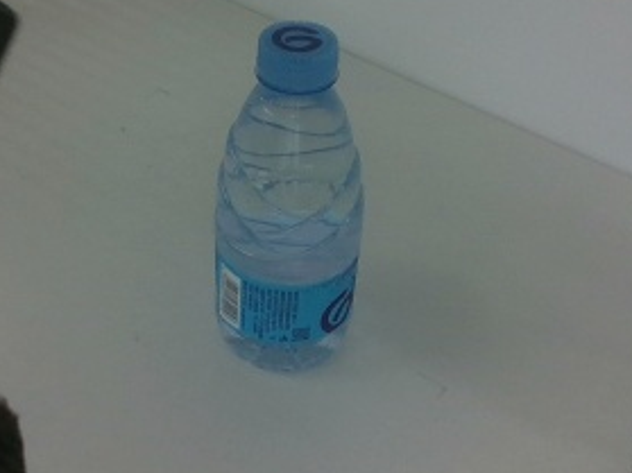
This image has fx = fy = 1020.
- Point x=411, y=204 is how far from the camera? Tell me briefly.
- Maybe 57.7 cm.
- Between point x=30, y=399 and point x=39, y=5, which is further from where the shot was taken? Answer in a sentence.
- Point x=39, y=5 sits farther back.
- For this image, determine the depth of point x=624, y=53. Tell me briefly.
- About 56.8 cm from the camera.
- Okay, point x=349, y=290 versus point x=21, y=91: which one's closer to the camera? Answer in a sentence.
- Point x=349, y=290 is in front.
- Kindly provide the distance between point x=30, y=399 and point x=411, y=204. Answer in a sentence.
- My estimate is 23.4 cm.
